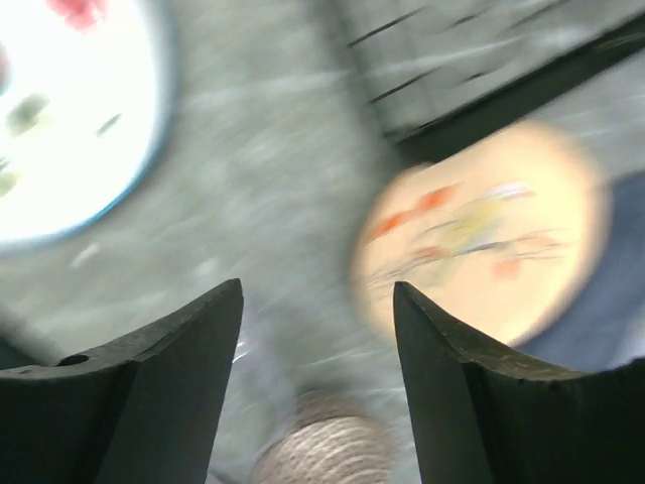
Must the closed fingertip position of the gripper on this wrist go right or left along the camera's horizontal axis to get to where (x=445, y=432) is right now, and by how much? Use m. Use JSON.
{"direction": "right", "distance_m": 0.029}

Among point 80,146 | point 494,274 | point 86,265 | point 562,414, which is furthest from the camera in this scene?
point 494,274

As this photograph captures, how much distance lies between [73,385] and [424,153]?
23.5 centimetres

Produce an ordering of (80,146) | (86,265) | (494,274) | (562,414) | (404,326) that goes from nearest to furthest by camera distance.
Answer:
1. (562,414)
2. (404,326)
3. (80,146)
4. (86,265)
5. (494,274)

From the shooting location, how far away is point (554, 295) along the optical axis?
1.158ft

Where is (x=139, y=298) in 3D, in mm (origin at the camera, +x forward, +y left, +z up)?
(283, 137, -42)

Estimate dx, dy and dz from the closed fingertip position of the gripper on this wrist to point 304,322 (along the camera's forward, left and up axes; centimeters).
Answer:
(17.8, 1.6, -4.9)

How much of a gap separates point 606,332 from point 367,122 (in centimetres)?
35.8

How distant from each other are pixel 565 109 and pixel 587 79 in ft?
0.285

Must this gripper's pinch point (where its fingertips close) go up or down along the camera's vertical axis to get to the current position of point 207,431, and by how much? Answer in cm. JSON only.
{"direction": "down", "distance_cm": 3.3}

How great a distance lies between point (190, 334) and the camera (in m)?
0.094

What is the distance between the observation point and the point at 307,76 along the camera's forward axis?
25.2cm

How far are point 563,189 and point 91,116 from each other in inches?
13.18

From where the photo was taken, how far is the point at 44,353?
282 mm

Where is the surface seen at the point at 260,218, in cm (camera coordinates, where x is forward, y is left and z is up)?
(28.2, 5.0, 1.5)

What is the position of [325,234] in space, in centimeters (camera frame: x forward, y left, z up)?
(30.0, 0.4, 0.4)

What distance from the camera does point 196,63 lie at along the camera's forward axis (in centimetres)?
23.3

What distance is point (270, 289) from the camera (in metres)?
0.307

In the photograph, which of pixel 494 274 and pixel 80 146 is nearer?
pixel 80 146

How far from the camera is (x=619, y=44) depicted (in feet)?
0.808

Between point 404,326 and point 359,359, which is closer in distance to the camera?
point 404,326

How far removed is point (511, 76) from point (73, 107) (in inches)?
11.33

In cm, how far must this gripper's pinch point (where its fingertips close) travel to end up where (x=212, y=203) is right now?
14.8

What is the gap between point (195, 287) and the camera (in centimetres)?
29.1

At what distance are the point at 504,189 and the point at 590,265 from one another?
135mm

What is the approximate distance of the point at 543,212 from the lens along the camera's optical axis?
0.323 meters

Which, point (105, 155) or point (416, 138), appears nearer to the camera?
point (105, 155)
